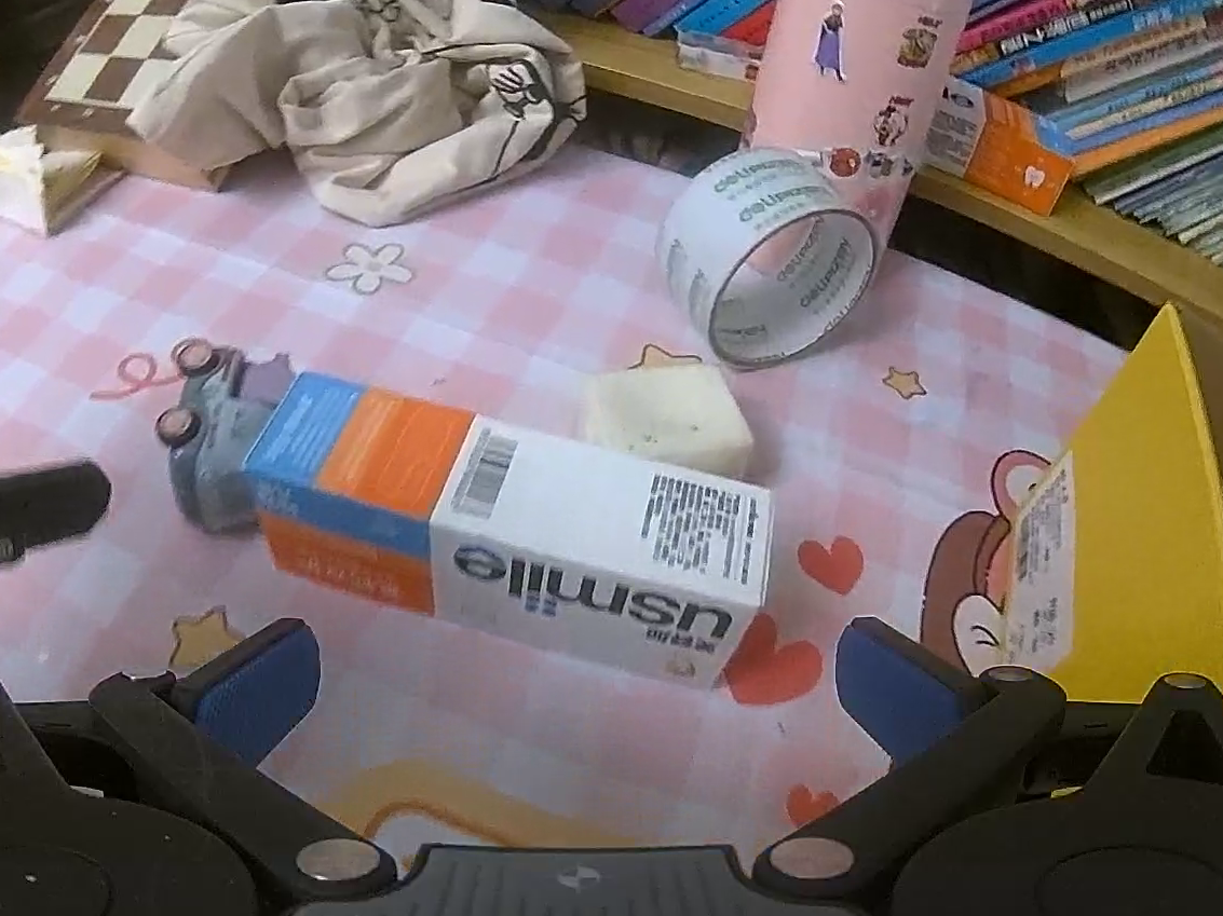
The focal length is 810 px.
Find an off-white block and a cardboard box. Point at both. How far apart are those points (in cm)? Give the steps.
Off-white block: at (681, 413), depth ≈ 27.3 cm
Cardboard box: at (398, 501), depth ≈ 20.9 cm
Offset in the image plane ≈ 8.6 cm
Depth offset = 27.3 − 20.9 = 6.4 cm
Distance = √(offset in the image plane² + depth offset²) = √(8.6² + 6.4²) = 10.7 cm
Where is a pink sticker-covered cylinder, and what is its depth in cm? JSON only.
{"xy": [872, 14], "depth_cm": 27.0}
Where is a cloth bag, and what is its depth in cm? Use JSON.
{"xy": [333, 29], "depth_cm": 34.5}
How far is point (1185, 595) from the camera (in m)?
0.15
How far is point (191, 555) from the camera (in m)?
0.25
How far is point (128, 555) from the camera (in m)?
0.24
